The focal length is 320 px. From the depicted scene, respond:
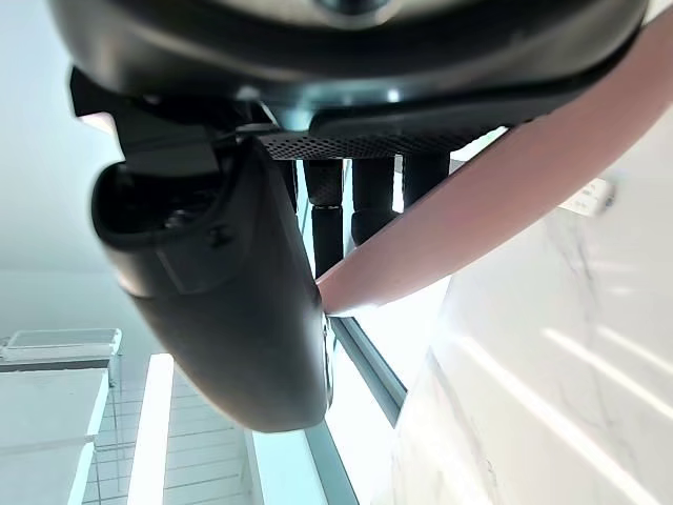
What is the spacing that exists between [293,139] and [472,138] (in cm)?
4.1

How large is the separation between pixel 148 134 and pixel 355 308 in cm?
7.4

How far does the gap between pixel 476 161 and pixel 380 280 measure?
40mm

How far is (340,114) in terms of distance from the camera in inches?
2.44

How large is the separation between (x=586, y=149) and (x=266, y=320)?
0.265ft

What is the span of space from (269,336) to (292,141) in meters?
0.045

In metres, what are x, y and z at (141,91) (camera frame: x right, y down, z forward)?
(-0.030, -0.025, 0.047)

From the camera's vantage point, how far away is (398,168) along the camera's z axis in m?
0.135

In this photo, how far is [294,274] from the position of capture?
65 mm

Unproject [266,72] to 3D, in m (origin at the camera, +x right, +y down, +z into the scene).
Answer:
(-0.011, -0.028, 0.048)

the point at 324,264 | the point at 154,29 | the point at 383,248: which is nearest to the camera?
the point at 154,29

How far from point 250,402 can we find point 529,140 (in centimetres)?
8.5

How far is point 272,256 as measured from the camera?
0.191 ft

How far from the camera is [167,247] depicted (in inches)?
1.86

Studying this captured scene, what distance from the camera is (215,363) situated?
6.1 cm

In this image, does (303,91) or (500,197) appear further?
(500,197)

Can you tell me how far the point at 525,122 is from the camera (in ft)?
0.217

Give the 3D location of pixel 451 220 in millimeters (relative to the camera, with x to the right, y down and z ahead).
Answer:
(28, -9, 80)

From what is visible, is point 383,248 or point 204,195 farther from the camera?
point 383,248

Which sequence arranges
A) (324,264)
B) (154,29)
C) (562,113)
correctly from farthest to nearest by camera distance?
(324,264) > (562,113) > (154,29)

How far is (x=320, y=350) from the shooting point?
80 mm

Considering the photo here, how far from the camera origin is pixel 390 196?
121 mm

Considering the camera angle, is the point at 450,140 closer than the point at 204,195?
No
